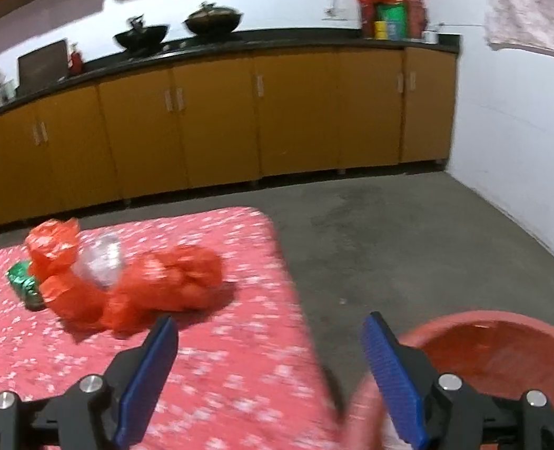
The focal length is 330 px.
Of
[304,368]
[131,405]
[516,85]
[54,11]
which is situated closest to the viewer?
[131,405]

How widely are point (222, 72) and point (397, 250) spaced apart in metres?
1.08

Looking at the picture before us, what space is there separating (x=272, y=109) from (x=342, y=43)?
0.48 metres

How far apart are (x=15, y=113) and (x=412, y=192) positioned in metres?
2.12

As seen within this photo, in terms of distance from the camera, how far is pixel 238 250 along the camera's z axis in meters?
0.36

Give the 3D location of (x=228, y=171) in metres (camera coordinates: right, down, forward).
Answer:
(-0.242, -0.269, 1.609)

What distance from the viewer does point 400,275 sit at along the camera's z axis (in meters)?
1.05

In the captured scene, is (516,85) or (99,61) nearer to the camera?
(516,85)

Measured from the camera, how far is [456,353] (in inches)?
10.10

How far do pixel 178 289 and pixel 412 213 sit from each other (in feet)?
4.40

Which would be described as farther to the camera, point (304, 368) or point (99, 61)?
point (99, 61)

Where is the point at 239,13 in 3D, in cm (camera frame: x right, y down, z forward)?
(-18.6, -110.1, 141.8)

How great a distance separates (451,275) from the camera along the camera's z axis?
1.02m

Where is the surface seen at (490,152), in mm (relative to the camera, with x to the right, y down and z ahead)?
(1096, -385, 1373)

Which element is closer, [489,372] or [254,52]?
[489,372]

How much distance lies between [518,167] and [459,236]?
48.3 cm

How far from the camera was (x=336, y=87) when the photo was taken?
1.46 meters

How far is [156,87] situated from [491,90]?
1.62 meters

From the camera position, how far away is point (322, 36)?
1789mm

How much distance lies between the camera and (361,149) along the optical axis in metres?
1.65

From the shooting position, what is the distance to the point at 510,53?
3.425 ft

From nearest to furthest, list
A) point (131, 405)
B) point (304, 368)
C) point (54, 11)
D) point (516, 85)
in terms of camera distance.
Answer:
point (131, 405) → point (304, 368) → point (516, 85) → point (54, 11)

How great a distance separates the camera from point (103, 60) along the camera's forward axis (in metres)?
1.62
